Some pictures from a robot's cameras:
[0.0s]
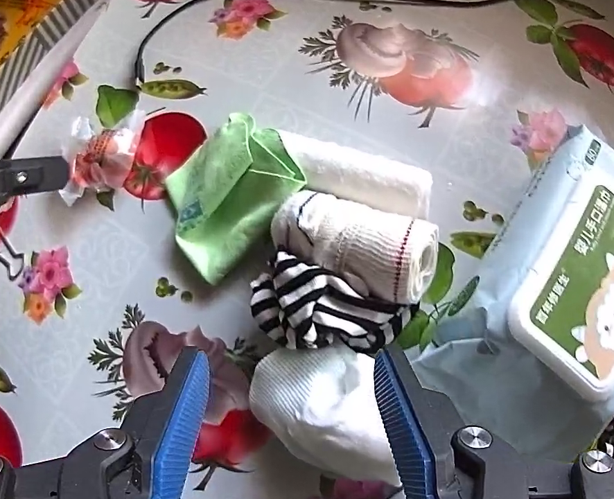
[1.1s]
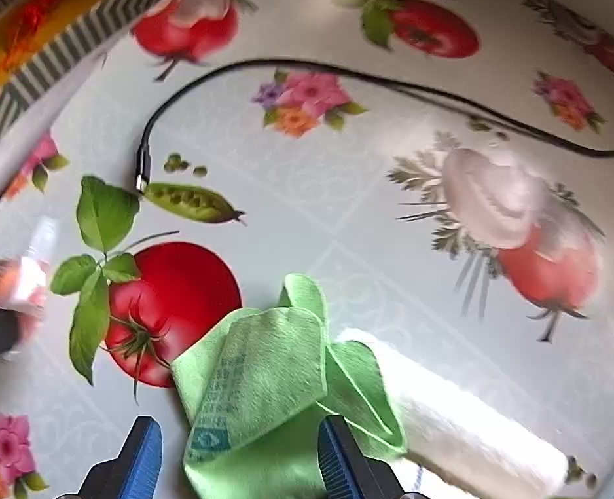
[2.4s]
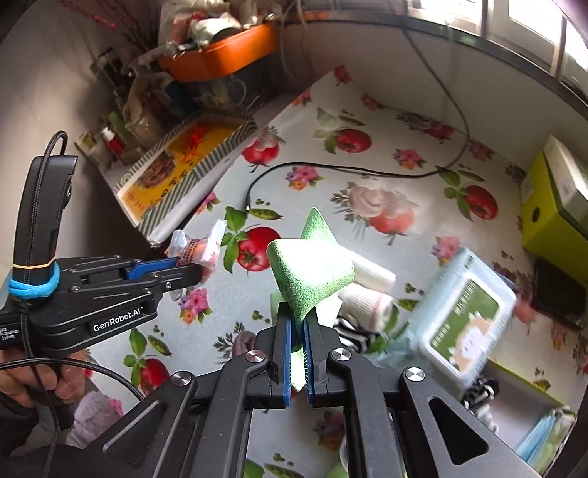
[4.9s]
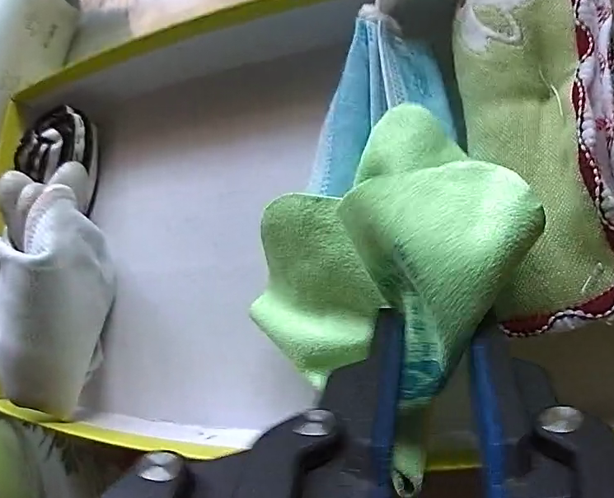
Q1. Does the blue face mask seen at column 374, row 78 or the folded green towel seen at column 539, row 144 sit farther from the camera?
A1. The blue face mask

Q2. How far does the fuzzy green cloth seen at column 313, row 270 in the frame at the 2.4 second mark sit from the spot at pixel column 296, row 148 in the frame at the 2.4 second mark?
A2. 32.8 cm

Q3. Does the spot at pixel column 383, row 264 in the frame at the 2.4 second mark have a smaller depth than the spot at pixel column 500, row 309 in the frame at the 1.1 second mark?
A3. No

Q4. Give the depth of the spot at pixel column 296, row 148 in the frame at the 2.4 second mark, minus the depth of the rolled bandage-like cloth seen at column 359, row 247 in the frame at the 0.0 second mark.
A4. 21.1 cm

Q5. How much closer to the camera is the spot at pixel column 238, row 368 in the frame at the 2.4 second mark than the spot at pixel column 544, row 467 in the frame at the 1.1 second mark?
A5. 3.7 cm

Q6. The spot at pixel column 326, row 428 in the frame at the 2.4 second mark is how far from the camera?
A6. 19.6 cm

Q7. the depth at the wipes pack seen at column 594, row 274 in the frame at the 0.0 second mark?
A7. 15.4 cm

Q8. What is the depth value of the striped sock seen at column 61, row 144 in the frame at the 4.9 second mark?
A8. 21.0 cm

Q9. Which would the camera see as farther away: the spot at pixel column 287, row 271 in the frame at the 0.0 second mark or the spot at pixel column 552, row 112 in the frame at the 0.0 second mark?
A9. The spot at pixel column 552, row 112 in the frame at the 0.0 second mark

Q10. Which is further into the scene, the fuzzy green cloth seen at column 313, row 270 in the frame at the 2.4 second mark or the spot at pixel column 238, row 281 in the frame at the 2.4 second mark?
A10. The spot at pixel column 238, row 281 in the frame at the 2.4 second mark

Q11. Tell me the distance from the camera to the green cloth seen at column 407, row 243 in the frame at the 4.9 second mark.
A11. 11.3 cm

